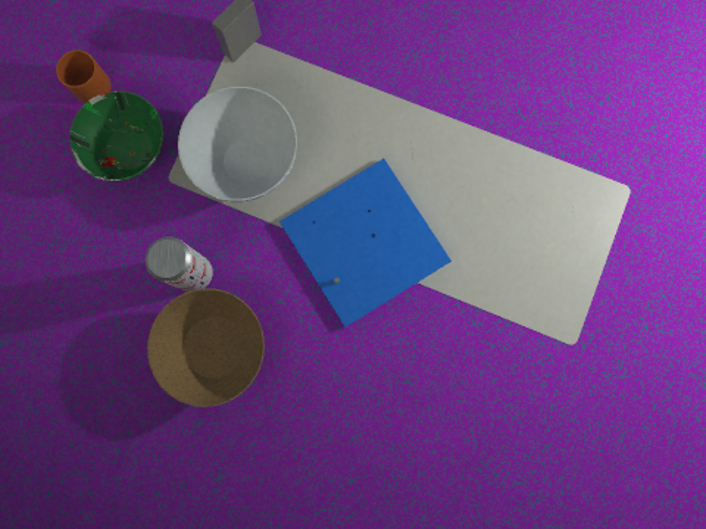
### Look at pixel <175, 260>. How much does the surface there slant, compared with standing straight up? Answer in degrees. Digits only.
90

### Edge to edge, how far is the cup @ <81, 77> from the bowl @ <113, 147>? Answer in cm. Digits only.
2.1

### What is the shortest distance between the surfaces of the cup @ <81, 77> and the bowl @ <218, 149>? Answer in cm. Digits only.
14.9

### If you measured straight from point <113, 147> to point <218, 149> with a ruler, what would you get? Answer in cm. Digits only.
14.9

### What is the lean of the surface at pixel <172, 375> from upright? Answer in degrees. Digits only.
31

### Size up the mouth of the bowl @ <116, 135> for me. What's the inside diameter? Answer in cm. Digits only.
12.1

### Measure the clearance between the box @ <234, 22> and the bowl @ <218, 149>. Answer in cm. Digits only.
7.2

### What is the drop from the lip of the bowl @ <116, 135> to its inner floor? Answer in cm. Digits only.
5.0

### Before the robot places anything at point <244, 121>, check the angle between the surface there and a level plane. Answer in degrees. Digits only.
51

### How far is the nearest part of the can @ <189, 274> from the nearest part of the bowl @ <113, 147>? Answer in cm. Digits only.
11.4

